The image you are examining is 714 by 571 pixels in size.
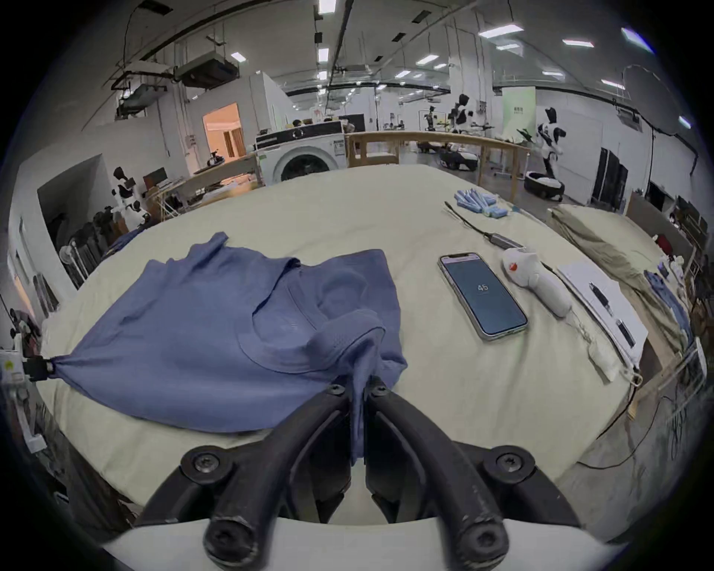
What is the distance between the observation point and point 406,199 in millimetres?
511

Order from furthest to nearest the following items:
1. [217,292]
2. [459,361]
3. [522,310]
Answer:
[217,292]
[522,310]
[459,361]

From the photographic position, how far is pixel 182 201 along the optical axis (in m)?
1.36

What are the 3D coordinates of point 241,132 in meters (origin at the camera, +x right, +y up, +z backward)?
(-3.188, 4.214, -4.259)

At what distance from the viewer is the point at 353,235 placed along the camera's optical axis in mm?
372

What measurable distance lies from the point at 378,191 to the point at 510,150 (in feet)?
5.71

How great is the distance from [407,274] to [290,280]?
15.2cm

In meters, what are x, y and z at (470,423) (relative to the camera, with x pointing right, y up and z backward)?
(0.091, -0.110, -0.129)

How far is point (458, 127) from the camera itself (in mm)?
2912

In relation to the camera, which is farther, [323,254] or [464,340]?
[323,254]

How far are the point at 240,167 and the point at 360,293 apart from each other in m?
1.56

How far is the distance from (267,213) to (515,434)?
65.9cm

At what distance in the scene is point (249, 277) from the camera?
0.889 feet

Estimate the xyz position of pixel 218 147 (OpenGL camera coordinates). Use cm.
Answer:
(-411.0, 408.8, -450.0)

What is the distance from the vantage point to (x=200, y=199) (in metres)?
4.03

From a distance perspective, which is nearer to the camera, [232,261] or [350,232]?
[232,261]

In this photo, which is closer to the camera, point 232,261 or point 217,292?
point 217,292

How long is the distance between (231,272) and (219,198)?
5.987ft

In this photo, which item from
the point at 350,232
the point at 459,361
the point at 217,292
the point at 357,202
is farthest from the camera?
the point at 357,202

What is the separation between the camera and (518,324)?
18.7cm

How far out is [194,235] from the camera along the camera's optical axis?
0.51m

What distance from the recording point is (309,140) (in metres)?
1.12

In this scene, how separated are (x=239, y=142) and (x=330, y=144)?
226.37 inches
